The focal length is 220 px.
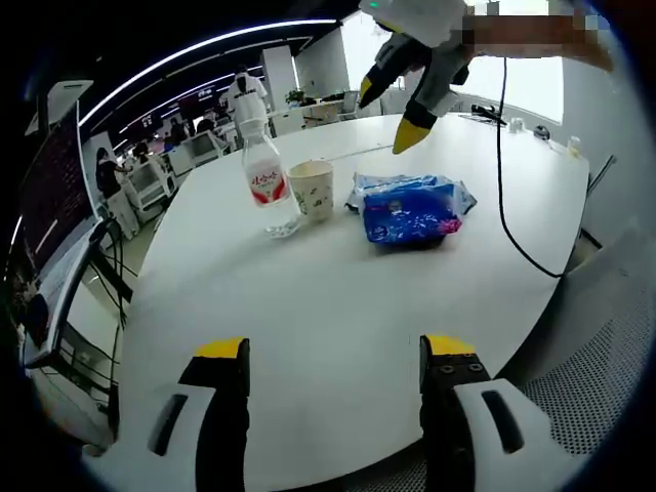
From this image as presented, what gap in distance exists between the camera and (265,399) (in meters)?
0.15

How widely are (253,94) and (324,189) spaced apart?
2.66 m

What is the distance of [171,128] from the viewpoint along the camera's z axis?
2.86 metres

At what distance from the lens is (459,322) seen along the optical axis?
180 millimetres

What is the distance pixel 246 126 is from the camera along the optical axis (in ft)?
0.73

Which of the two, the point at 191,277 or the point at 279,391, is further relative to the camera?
the point at 191,277

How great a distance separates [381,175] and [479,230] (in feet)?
0.79

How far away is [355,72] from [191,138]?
3609 mm

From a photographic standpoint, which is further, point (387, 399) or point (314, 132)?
point (314, 132)

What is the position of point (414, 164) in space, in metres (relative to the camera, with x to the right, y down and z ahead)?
(0.193, -0.193, 0.477)

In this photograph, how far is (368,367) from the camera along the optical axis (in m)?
0.17

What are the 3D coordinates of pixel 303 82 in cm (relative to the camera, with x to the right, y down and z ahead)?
(-88.2, -456.0, 482.6)

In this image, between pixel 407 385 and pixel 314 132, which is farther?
pixel 314 132

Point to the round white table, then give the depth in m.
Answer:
(338, 308), 0.218 m

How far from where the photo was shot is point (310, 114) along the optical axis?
3.27 m

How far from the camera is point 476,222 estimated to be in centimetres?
28.7

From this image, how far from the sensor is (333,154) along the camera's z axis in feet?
1.98

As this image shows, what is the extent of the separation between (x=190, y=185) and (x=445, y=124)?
3.951 feet
